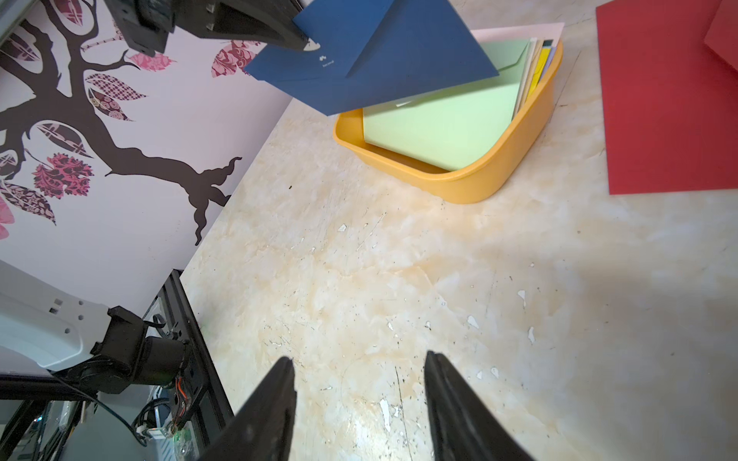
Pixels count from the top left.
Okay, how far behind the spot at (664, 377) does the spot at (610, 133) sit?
around 7.0 centimeters
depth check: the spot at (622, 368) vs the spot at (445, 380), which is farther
the spot at (622, 368)
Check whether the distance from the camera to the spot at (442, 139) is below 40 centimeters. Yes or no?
yes
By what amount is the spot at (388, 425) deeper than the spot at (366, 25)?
around 4.3 centimeters
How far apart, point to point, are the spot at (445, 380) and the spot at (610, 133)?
around 25.9 centimeters
